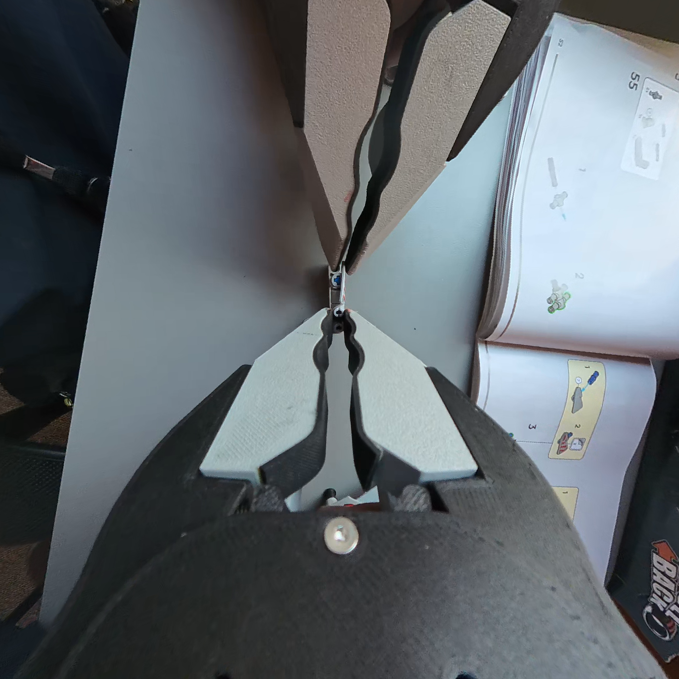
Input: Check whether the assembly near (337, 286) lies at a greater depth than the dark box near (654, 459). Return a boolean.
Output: false
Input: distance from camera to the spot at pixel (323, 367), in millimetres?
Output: about 107 millimetres
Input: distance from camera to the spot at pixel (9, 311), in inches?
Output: about 7.5 inches
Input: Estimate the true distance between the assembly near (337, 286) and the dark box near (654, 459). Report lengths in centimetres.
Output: about 25.1 centimetres
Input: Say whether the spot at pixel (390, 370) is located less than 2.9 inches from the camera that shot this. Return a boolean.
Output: false
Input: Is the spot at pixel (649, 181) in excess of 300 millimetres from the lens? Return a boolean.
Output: false
